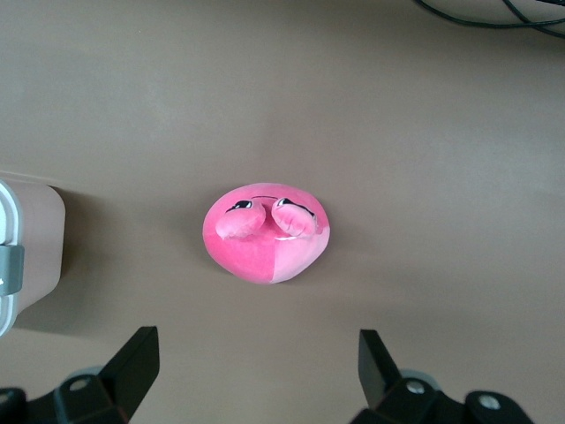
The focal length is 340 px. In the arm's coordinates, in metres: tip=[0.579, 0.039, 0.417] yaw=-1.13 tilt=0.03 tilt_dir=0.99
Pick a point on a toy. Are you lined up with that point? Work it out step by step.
Toy: pixel (266, 230)
Spot straight below the gripper: (277, 243)
Offset right in the image: about -0.013 m
Offset up in the image: about 0.017 m
Image right, in the arm's axes = (cos(yaw), sin(yaw)) = (cos(-1.13), sin(-1.13)) = (0.427, -0.904)
Image up, in the arm's axes = (-sin(yaw), cos(yaw)) = (0.904, 0.427)
Move = offset right * image right + offset up * image up = -0.013 * (0.427, -0.904) + 0.017 * (0.904, 0.427) = (0.010, 0.019) m
Target = tip + move = (0.579, 0.039) + (0.010, 0.019) = (0.589, 0.058) m
Distance to move = sqrt(0.010^2 + 0.019^2) = 0.021 m
Lined up (within 0.02 m)? 0.021 >= 0.02, so no
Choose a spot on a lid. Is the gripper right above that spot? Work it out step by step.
Lid: pixel (11, 211)
Spot straight below the gripper: (277, 243)
Offset right in the image: about -0.342 m
Offset up in the image: about 0.044 m
Image right, in the arm's axes = (cos(yaw), sin(yaw)) = (cos(-1.13), sin(-1.13)) = (0.427, -0.904)
Image up, in the arm's axes = (-sin(yaw), cos(yaw)) = (0.904, 0.427)
Move = offset right * image right + offset up * image up = -0.342 * (0.427, -0.904) + 0.044 * (0.904, 0.427) = (-0.106, 0.328) m
Target = tip + move = (0.579, 0.039) + (-0.106, 0.328) = (0.473, 0.367) m
Distance to move = sqrt((-0.106)^2 + 0.328^2) = 0.345 m
Lined up (within 0.02 m)? 0.345 >= 0.02, so no
